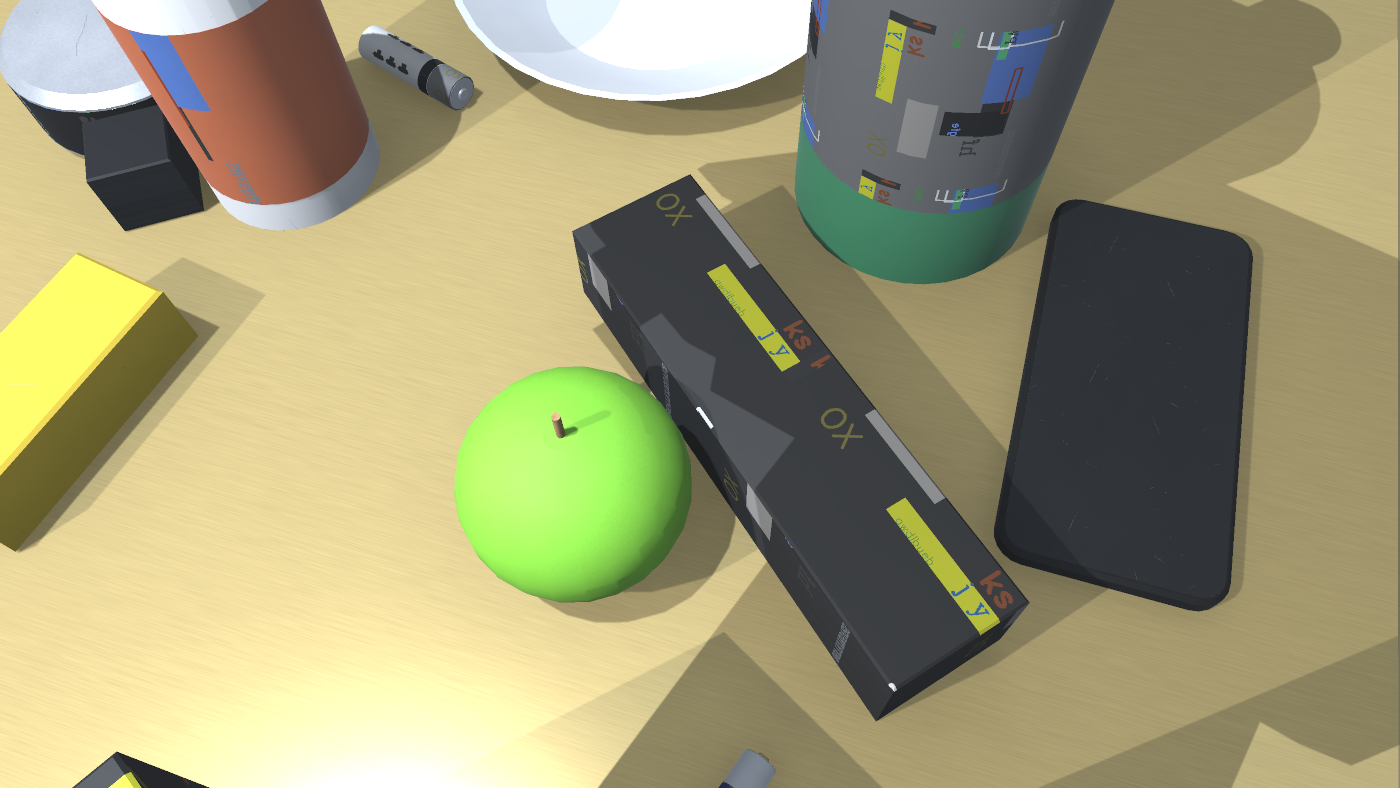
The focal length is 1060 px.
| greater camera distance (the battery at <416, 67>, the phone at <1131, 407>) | battery |
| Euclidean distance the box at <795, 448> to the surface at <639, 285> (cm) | 7 |
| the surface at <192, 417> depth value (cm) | 36 |
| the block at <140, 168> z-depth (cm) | 38 |
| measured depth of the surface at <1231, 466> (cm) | 34 |
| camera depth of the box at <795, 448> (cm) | 31 |
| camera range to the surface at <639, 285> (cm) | 34 |
